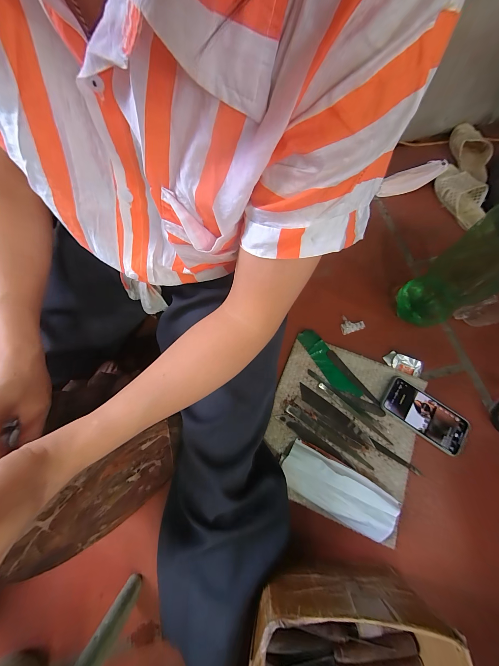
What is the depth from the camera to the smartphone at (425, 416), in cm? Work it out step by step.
Edge pixels: (386, 389), (464, 442)
Actual size across the view ≈ 18.5 cm
Size in pixels = √((464 - 386)² + (442 - 389)²) = 94 px
Focal length ≈ 250 px
Distance from the camera = focal length × actual size / size in pixels = 250 × 18.5 / 94 = 49.2 cm
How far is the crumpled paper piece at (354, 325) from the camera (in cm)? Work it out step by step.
Edge pixels: (340, 325), (365, 325)
Actual size across the view ≈ 5.7 cm
Size in pixels = 365 - 340 = 25 px
Distance from the camera = focal length × actual size / size in pixels = 250 × 5.7 / 25 = 57.0 cm
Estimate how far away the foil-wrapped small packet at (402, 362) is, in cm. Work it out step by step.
Edge pixels: (383, 356), (422, 371)
Actual size across the view ≈ 8.7 cm
Size in pixels = √((422 - 383)² + (371 - 356)²) = 42 px
Distance from the camera = focal length × actual size / size in pixels = 250 × 8.7 / 42 = 51.8 cm
